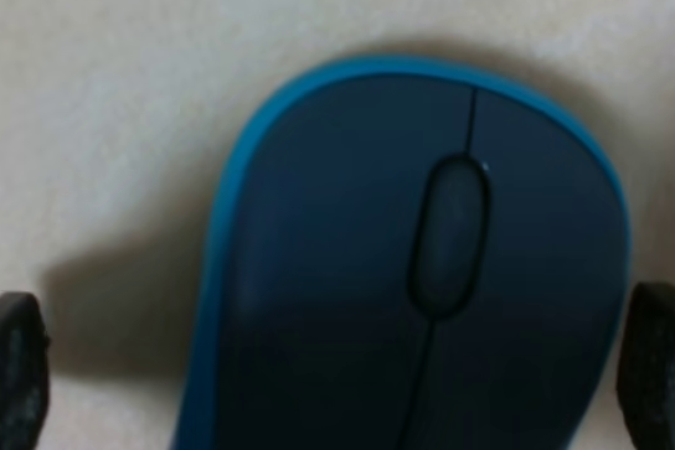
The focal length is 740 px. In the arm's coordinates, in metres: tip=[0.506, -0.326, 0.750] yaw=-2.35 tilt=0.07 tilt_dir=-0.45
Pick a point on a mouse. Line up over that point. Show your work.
Mouse: at (415, 263)
Going straight down, the gripper lands at: (331, 347)
Offset right in the picture: about 0.011 m
Offset up in the picture: about 0.023 m
Picture right, in the arm's axes = (cos(yaw), sin(yaw)) = (cos(-2.35), sin(-2.35)) = (-0.703, -0.711)
Picture up, in the arm's axes = (-sin(yaw), cos(yaw)) = (0.711, -0.703)
Move = offset right * picture right + offset up * picture up = 0.011 * (-0.703, -0.711) + 0.023 * (0.711, -0.703) = (0.009, -0.024) m
Target = tip + move = (0.506, -0.326) + (0.009, -0.024) = (0.515, -0.350) m
Distance to move = sqrt(0.009^2 + (-0.024)^2) = 0.026 m
Lined up before the move (within 0.02 m)? 0.026 >= 0.02, so no
